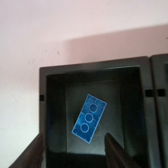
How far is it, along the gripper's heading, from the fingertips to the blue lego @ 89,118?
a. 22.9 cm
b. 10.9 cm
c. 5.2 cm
c.
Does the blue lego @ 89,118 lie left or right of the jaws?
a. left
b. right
b.
